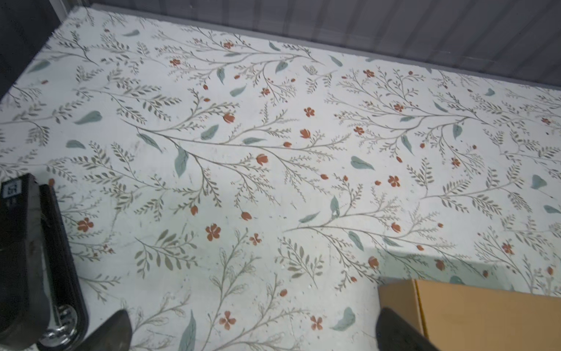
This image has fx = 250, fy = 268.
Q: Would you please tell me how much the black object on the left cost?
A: Sorry, I can't tell from the photo.
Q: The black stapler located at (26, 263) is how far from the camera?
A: ~15.4 cm
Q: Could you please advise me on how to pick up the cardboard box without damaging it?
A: Grip it gently by opposite sides, without squeezing hard enough to crush the cardboard.
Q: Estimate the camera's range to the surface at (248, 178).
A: ~29.4 cm
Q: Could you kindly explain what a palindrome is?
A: A palindrome is a word or phrase that reads the same forwards and backwards, such as "level".
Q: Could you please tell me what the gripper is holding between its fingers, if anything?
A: Nothing between its fingers.
